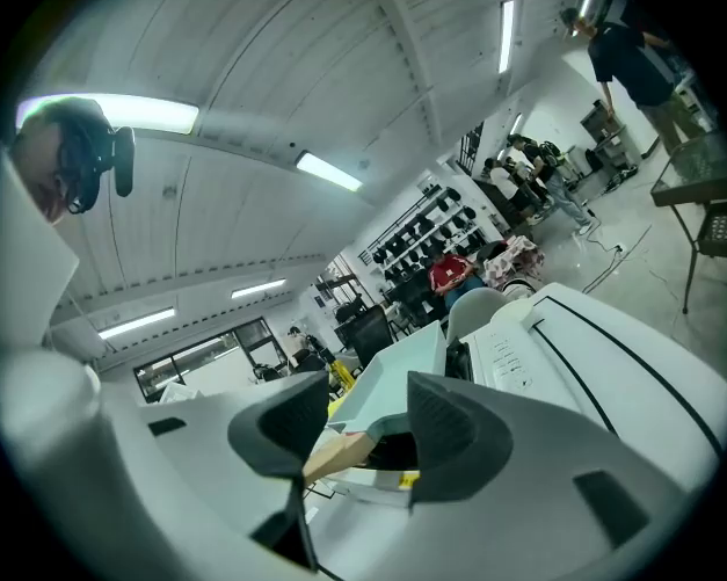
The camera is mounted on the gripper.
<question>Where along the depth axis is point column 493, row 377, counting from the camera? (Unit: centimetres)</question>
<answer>16.4 cm</answer>
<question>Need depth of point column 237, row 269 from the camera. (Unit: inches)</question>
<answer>103.5 in</answer>
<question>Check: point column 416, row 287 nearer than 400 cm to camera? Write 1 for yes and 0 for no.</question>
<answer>1</answer>
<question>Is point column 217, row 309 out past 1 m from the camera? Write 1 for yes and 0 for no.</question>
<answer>1</answer>
